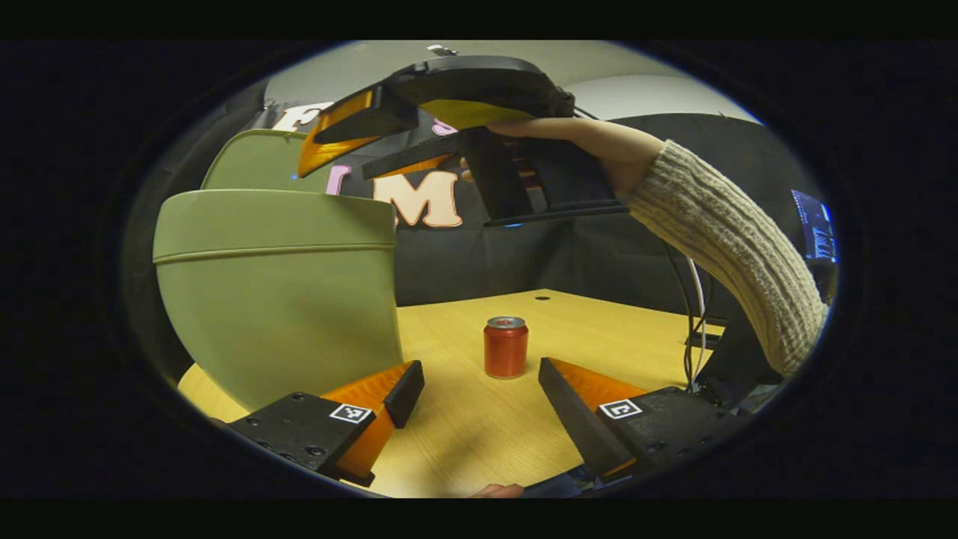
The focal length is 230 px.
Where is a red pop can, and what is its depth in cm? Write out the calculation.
Location: (506, 346)
Edge pixels: (484, 347), (527, 347)
Size in pixels = 527 - 484 = 43 px
Actual size ~ 5.8 cm
Depth = focal length * actual size / size in pixels = 230 * 5.8 / 43 = 31.0 cm
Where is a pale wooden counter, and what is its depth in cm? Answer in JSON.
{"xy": [464, 419], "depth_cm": 21.6}
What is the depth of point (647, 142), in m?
0.090
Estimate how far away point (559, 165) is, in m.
0.119
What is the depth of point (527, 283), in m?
1.034
